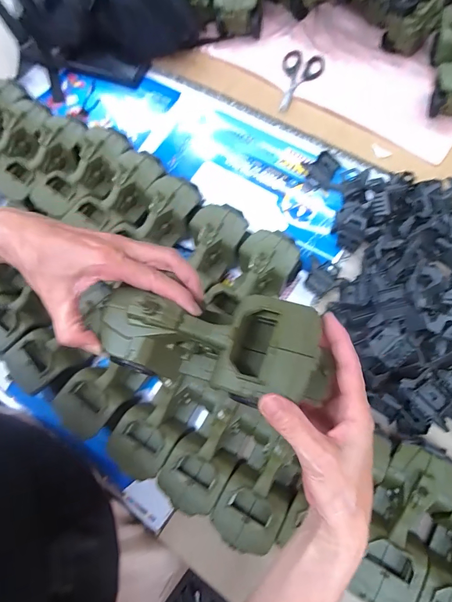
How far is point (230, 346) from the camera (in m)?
0.255
